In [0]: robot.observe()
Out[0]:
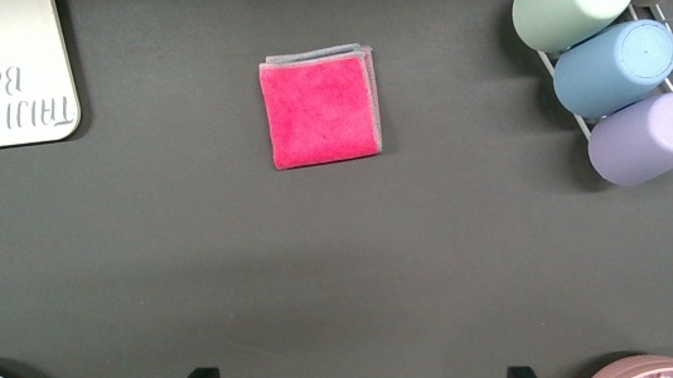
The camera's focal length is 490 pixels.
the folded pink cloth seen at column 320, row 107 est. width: 12.4 cm
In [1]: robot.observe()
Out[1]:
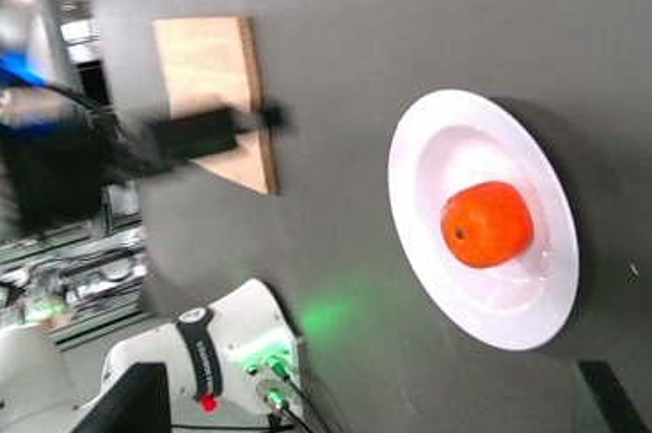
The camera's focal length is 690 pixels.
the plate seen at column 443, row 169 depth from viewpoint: 61.2 cm
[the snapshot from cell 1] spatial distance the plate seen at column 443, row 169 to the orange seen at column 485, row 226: 10.4 cm
